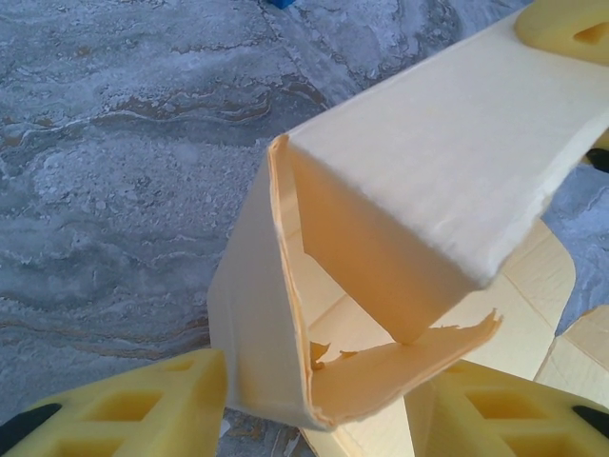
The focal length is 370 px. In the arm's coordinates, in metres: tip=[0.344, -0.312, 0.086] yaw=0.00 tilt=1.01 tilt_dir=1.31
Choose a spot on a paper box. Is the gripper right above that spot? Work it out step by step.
Paper box: at (419, 162)
Spot straight below the gripper: (314, 369)
Error right in the image ≈ -0.003 m
Error up in the image ≈ 0.024 m
Image right, in the arm's axes = (cos(yaw), sin(yaw)) = (cos(0.00), sin(0.00)) = (1.000, 0.000)
Image up, in the arm's axes = (-sin(yaw), cos(yaw)) = (0.000, 1.000)
Move = error right × image right + error up × image up = -0.003 × (1.000, 0.000) + 0.024 × (0.000, 1.000) = (-0.003, 0.024) m
New position = tip + move = (0.344, -0.312) + (-0.003, 0.024) = (0.341, -0.288) m
Length of the move = √((-0.003)² + 0.024²) = 0.024 m
Lined up (within 0.02 m)? 0.024 ≥ 0.02, so no
